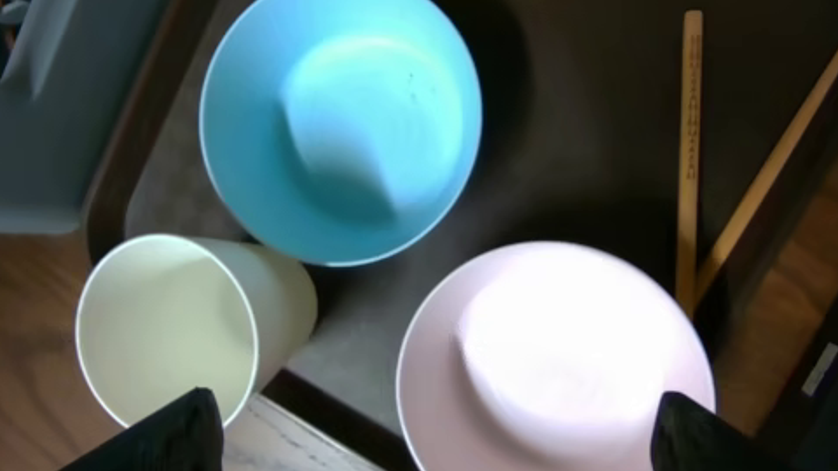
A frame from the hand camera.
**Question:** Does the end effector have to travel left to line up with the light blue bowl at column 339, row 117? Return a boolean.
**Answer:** true

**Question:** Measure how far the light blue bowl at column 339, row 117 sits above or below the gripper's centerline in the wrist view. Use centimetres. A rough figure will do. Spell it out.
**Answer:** up: one centimetre

